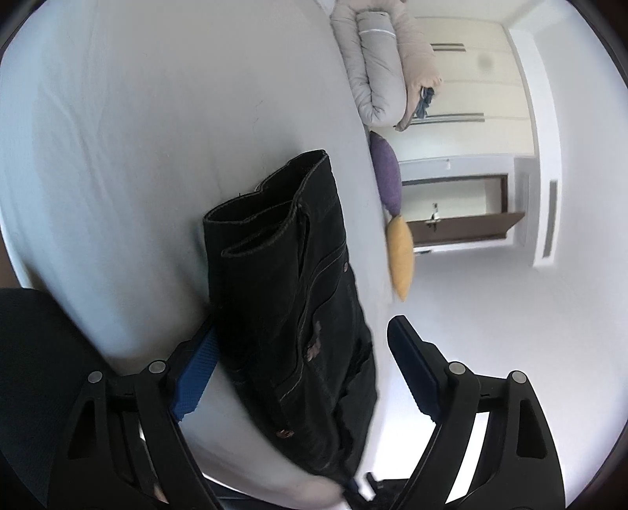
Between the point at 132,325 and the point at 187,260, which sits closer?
the point at 132,325

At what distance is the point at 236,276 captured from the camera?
10.5 cm

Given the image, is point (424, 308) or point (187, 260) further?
point (424, 308)

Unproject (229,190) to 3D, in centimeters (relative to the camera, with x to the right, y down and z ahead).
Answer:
(-5.1, -4.3, 15.0)

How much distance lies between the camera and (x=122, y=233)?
0.081m

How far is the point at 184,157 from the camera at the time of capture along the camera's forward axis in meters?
0.113

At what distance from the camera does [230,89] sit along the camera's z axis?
0.476 feet

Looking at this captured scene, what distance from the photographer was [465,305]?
2.410 m

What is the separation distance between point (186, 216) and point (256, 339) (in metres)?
0.073

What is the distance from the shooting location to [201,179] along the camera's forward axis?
126mm

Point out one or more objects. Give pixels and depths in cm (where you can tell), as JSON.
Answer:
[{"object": "white sheeted bed", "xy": [157, 118], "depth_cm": 9.2}, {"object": "folded black denim pants", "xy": [283, 283]}]

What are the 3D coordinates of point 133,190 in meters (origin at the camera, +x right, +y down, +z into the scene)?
(-0.077, -0.029, 0.085)

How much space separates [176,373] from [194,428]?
0.064 metres

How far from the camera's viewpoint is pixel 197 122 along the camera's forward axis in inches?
4.70

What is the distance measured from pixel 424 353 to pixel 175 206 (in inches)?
5.11

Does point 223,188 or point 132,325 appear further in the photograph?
point 223,188

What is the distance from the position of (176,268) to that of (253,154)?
111mm

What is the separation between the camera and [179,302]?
10.9 cm
